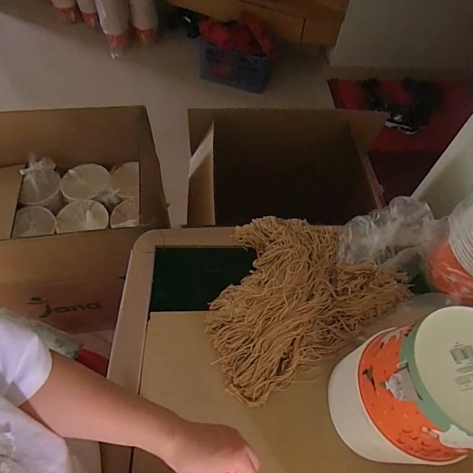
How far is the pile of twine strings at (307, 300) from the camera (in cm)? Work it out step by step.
Opposite edges: (228, 391), (402, 273)
True size ~ 39.9 cm
Apparent size = sqrt((402 - 228)**2 + (391 - 273)**2) = 210 px
Focal length ~ 350 px
Depth = focal length * true size / apparent size = 350 * 39.9 / 210 = 66.5 cm
